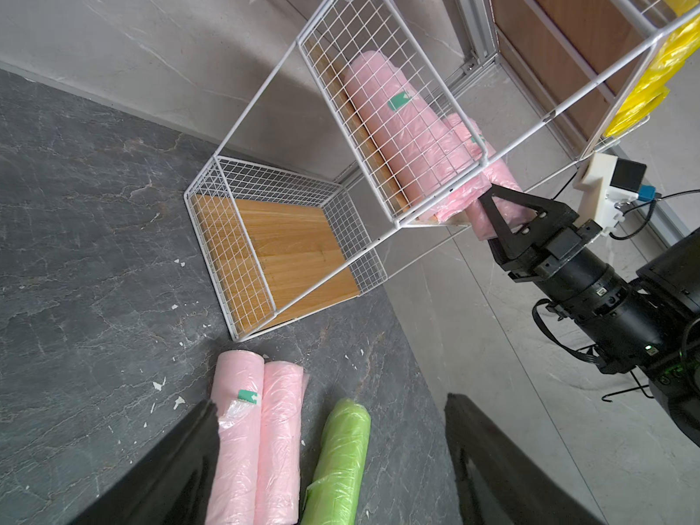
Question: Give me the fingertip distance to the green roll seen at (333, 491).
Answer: I'd put it at 27.7 cm.

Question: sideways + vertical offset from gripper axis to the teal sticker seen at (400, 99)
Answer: It's 5.5 cm to the right and 8.3 cm up in the gripper's frame.

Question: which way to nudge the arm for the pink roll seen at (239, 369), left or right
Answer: From what I can see, left.

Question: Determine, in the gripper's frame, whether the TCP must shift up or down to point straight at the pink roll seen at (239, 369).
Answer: To aim directly at the pink roll seen at (239, 369), the end effector must shift, in its own frame, down.

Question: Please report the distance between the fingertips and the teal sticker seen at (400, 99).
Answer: 22.8 cm away.

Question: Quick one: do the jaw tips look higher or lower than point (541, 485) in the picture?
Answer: In the picture, the jaw tips appear higher than point (541, 485).

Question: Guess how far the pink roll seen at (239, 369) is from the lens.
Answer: Roughly 29.1 cm.

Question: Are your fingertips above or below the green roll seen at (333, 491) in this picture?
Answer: The fingertips appear above the green roll seen at (333, 491) in the picture.

